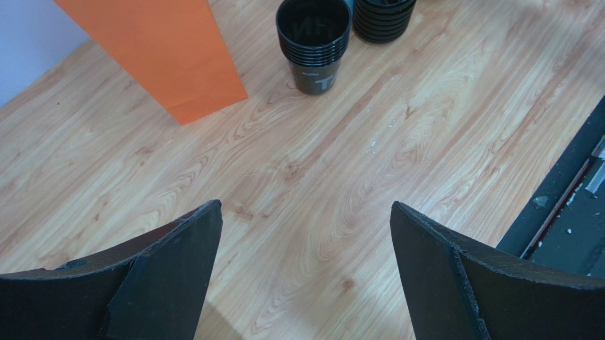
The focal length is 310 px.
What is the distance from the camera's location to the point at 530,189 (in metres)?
0.420

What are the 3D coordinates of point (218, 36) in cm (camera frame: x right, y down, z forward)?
(-10.1, -15.6, 34.8)

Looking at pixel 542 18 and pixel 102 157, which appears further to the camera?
pixel 542 18

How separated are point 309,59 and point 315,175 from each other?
15.6 cm

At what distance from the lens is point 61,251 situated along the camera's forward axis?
1.384 feet

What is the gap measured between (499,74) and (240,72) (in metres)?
0.408

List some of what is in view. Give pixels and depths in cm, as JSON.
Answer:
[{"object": "small round black disposable cup", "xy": [312, 71], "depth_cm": 39.8}, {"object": "tall orange paper bag", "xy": [163, 49], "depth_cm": 33.2}]

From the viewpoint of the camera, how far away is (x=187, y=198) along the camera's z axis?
1.433 feet

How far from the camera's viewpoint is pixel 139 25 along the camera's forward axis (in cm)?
29.5

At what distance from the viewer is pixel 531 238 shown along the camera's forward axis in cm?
41.2

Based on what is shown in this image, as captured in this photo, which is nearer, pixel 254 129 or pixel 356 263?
pixel 356 263

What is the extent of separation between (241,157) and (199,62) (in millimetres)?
142

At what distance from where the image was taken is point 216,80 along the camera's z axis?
41.2 centimetres

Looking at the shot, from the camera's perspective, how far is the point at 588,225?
399 mm

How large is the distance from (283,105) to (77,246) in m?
0.355

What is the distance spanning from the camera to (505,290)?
0.207 ft

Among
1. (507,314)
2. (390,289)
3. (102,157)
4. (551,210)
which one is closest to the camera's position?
(507,314)

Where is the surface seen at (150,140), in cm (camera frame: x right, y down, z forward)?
(-23.8, -5.0, 46.5)
